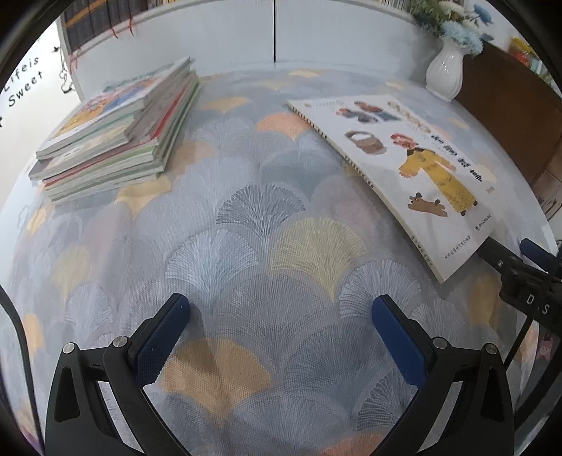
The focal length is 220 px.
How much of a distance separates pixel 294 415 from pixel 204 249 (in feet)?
0.358

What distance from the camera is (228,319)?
107mm

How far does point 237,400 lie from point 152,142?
0.188 metres

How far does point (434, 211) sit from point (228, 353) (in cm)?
16.3

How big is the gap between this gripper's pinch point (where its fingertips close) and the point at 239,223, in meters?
0.048

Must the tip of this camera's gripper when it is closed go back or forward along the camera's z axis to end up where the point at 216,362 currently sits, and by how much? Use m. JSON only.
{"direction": "back", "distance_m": 0.036}

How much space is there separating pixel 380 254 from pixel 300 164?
0.091 meters

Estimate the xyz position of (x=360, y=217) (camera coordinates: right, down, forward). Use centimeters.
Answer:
(5.5, -1.1, 13.8)

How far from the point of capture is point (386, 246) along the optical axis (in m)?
0.128

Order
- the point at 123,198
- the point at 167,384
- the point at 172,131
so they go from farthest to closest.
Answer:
1. the point at 172,131
2. the point at 123,198
3. the point at 167,384

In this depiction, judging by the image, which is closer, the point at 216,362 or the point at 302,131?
the point at 216,362

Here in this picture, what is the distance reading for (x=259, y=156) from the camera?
6.62 inches

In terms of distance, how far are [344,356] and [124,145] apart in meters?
0.218

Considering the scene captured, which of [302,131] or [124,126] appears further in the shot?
[302,131]

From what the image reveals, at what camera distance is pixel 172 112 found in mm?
174

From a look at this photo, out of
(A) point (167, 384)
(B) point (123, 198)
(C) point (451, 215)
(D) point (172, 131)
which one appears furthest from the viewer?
(D) point (172, 131)

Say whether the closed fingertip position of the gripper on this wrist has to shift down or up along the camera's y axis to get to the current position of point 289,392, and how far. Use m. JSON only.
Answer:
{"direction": "down", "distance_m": 0.046}

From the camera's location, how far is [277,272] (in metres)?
0.120

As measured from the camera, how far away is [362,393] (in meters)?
0.085

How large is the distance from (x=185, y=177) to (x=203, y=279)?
0.289 ft

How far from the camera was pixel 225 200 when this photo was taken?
14.5 centimetres

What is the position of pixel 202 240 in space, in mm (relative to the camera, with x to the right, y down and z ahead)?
(-48, 5, 130)

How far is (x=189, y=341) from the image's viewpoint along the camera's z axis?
9.9cm

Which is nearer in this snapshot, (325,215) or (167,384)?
(167,384)

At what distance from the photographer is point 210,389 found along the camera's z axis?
0.284 ft

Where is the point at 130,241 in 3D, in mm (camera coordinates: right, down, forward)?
(-107, 6, 128)

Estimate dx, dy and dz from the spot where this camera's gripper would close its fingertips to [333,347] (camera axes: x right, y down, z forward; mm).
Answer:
(29, 25, -32)
